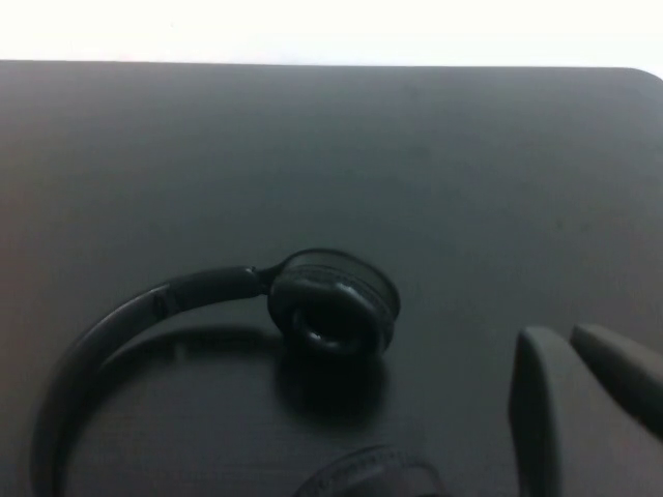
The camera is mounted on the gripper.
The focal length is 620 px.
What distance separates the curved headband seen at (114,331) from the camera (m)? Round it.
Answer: 0.34
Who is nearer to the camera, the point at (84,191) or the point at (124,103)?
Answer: point at (84,191)
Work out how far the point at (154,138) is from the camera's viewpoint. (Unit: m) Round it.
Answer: 0.51
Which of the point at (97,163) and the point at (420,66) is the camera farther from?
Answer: point at (420,66)
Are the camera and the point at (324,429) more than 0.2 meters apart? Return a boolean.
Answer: True
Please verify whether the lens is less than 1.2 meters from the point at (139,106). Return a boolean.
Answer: True
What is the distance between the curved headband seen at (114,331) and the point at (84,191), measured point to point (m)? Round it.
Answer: 0.16
